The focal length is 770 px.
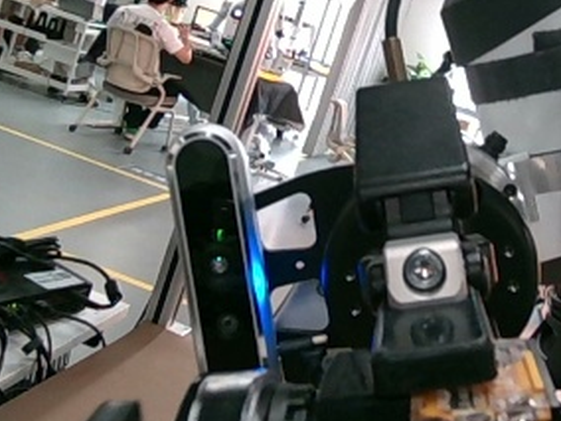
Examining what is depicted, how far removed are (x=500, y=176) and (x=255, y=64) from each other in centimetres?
89.6

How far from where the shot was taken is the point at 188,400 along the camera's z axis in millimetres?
175

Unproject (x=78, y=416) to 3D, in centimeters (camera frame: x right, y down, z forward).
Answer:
(-23.1, 23.7, 98.1)

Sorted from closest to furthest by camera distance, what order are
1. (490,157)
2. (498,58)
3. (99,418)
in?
(99,418) < (490,157) < (498,58)

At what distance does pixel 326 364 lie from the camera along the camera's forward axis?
0.580 feet

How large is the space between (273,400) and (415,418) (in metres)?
0.03

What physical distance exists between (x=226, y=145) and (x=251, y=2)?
0.94 m

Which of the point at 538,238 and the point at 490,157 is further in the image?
the point at 538,238

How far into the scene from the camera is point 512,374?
157 mm

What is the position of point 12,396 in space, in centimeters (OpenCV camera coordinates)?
(-31.2, 21.7, 100.8)

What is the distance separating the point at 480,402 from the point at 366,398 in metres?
0.02

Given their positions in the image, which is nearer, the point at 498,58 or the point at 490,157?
the point at 490,157

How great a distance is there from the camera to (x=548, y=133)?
1.242 feet

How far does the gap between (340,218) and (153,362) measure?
943 mm

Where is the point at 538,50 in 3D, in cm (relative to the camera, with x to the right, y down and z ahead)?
(13.1, -8.2, 37.3)

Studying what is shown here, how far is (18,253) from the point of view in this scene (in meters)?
1.23

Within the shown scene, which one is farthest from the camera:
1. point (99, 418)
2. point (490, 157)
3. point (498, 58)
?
point (498, 58)

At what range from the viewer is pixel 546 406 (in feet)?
0.49

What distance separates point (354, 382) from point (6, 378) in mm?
924

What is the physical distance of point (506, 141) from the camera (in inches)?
15.12

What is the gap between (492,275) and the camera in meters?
0.20

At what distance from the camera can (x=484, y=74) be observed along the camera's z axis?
15.43 inches
